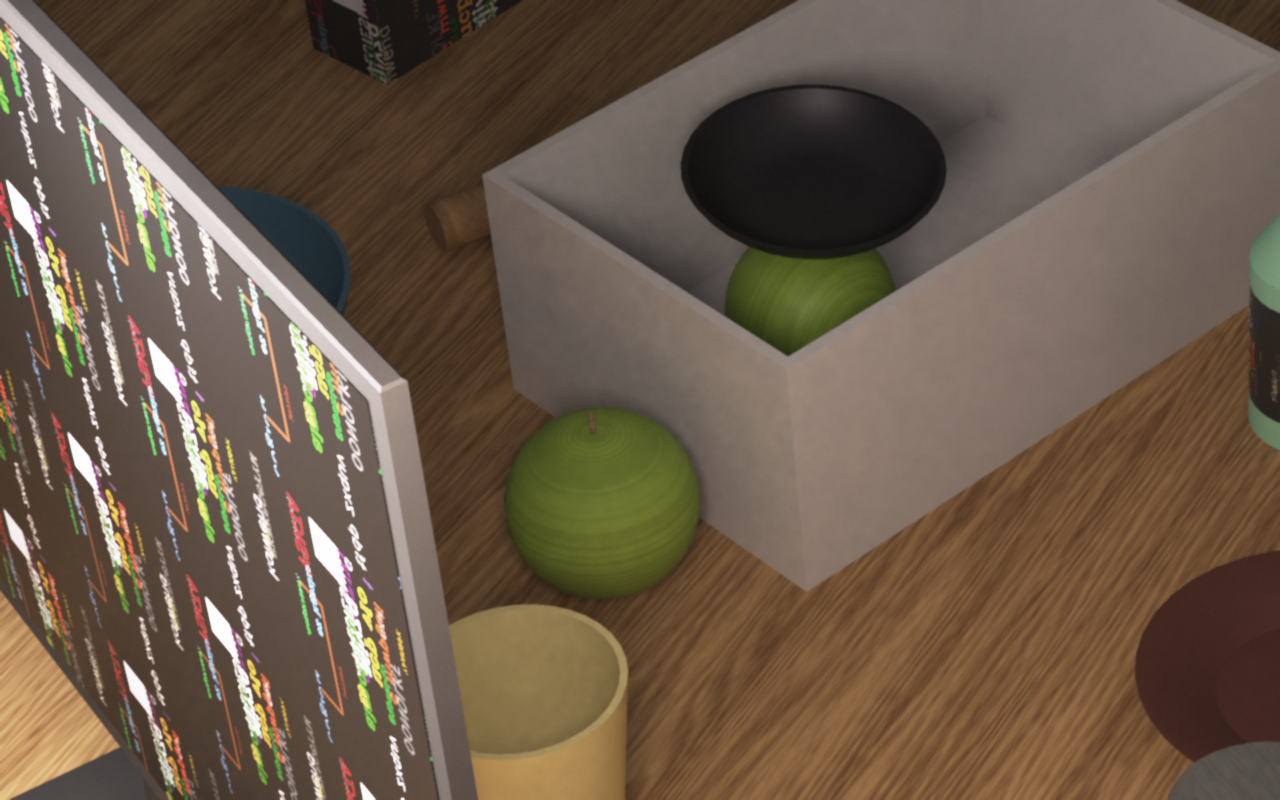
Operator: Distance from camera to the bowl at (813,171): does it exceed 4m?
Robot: No.
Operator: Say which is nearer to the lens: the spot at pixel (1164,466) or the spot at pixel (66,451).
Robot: The spot at pixel (66,451).
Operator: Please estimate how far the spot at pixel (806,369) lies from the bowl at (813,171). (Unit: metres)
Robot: 0.18m.
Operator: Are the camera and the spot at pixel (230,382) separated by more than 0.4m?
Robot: Yes.
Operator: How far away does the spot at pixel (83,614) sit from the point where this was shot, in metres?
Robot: 1.38m.
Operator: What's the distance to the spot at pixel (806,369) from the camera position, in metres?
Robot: 1.53m.
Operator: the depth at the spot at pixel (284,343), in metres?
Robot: 1.02m.
